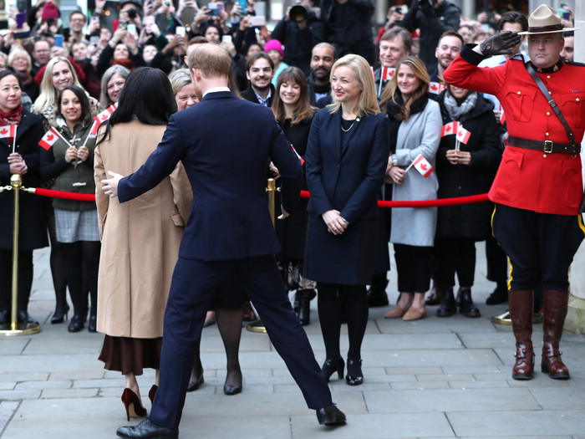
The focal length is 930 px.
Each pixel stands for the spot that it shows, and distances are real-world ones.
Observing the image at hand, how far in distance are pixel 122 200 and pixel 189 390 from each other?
59.3 inches

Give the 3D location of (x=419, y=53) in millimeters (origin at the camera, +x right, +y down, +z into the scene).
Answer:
(1373, -1783, 10039)

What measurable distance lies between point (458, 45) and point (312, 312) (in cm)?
253

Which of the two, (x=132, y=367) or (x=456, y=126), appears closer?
(x=132, y=367)

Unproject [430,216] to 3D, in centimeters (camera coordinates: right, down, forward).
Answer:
(106, -3, 716)

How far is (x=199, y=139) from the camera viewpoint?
4.36m

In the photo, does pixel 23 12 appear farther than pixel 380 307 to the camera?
Yes

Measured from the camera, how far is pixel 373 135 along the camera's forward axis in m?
5.51

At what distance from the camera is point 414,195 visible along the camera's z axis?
23.4 feet

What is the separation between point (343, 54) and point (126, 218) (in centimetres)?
600

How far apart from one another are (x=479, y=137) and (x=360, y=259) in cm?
218

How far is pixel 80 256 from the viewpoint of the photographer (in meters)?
7.18

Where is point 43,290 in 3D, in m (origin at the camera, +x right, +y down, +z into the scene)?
(-2.30, 0.66, 8.60)

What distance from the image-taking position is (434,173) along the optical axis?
23.8 ft

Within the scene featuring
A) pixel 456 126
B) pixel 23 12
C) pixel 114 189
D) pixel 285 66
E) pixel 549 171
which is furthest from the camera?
pixel 23 12

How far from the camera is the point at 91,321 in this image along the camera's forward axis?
7.01m

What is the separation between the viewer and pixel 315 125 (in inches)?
228

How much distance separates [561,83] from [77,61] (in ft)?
22.3

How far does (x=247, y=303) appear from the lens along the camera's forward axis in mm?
7242

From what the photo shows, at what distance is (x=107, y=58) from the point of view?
33.3 feet

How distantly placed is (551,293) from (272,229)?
6.79 ft

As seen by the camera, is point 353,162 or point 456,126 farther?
point 456,126

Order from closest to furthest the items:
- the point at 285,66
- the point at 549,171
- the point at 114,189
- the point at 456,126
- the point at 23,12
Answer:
the point at 114,189 < the point at 549,171 < the point at 456,126 < the point at 285,66 < the point at 23,12
